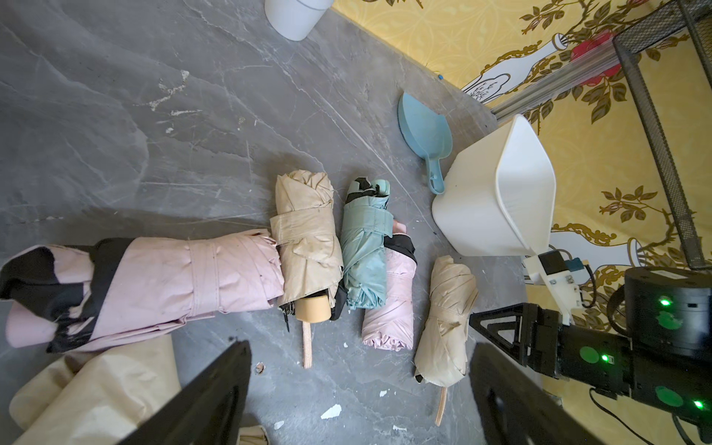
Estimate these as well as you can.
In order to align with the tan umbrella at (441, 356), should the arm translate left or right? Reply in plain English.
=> For the tan umbrella at (441, 356), it's right.
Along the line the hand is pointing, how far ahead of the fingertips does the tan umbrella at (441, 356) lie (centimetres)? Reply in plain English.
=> The tan umbrella at (441, 356) is 16.2 centimeters ahead.
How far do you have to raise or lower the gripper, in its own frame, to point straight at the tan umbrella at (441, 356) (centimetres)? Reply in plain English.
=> Move 22.8 centimeters down.
